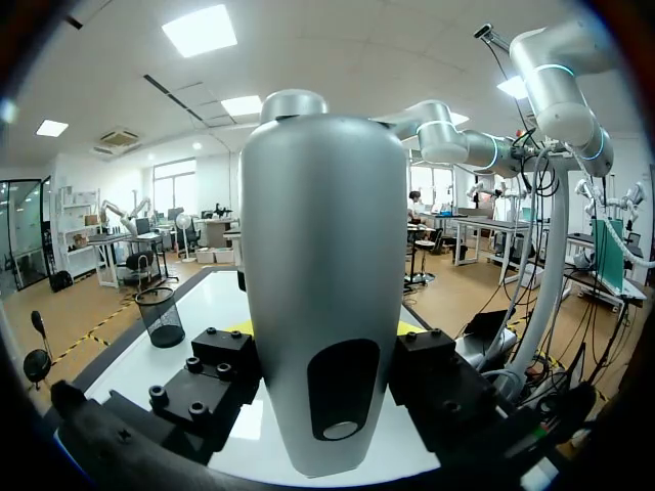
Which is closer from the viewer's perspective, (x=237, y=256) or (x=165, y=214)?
(x=237, y=256)

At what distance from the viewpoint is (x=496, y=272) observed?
8.242ft

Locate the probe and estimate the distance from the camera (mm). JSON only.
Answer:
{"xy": [322, 297], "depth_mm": 60}

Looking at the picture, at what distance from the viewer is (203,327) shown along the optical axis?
37.3 cm

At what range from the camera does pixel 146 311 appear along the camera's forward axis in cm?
25.9

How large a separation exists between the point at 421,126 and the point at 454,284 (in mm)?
2393

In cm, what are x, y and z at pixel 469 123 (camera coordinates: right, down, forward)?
(283.6, -230.5, 315.6)

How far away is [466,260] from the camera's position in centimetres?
302.1

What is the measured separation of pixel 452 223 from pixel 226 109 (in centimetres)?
486.0

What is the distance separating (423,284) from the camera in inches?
96.03

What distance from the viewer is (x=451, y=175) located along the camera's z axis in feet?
15.203

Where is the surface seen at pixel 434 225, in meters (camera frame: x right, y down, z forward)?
(2.261, -0.283, 4.145)

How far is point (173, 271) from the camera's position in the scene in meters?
3.027

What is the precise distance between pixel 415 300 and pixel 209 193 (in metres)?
5.182

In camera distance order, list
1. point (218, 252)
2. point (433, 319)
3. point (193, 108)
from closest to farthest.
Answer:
point (433, 319), point (193, 108), point (218, 252)

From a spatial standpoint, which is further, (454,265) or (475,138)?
(454,265)

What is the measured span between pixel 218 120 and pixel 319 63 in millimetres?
2219

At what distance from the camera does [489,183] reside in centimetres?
463.8
